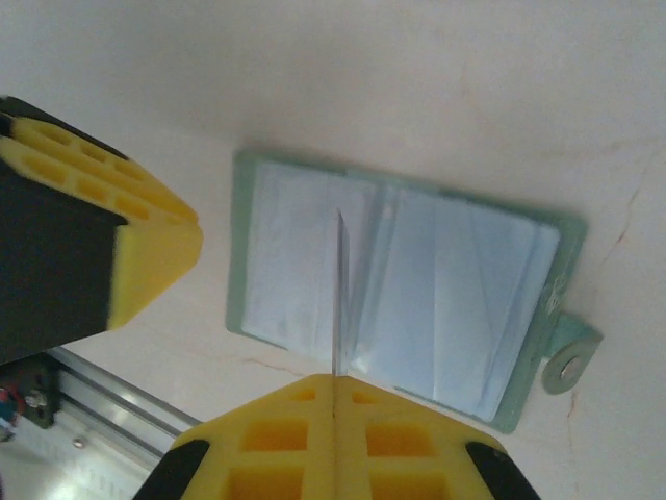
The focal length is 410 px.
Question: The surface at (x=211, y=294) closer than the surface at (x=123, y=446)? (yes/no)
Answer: yes

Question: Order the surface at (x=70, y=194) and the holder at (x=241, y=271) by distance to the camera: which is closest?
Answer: the surface at (x=70, y=194)

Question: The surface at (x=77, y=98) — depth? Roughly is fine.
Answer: 0.25 m

